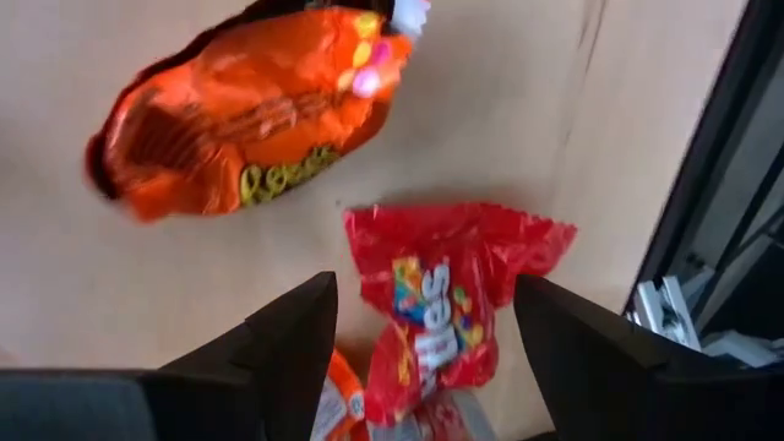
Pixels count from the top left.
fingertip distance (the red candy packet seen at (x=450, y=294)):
0.012m
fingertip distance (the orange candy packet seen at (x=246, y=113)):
0.065m
